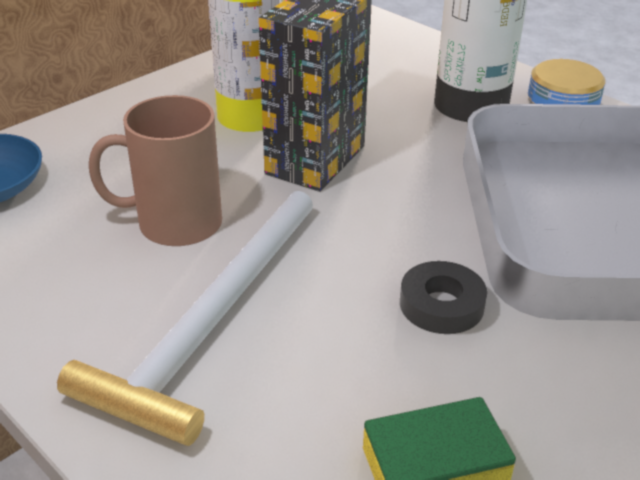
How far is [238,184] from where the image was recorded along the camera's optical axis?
0.85m

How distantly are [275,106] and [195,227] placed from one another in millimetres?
144

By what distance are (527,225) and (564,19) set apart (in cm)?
219.8

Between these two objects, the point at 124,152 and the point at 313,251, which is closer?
the point at 313,251

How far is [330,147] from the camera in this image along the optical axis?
32.73 inches

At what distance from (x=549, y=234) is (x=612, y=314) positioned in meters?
0.12

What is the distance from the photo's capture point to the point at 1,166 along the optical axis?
2.843 feet

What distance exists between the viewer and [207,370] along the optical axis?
651 millimetres

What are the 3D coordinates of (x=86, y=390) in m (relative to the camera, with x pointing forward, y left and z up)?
(0.605, 0.168, -0.108)

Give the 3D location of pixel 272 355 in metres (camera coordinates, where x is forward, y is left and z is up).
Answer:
(0.664, 0.038, -0.091)

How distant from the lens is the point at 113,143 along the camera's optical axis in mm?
736

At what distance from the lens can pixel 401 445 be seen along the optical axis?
1.832 feet

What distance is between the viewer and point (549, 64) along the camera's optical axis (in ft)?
3.27

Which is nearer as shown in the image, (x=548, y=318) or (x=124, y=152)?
(x=548, y=318)

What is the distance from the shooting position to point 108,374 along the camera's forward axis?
2.013 feet

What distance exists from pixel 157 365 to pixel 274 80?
308 mm

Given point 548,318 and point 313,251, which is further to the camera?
point 313,251

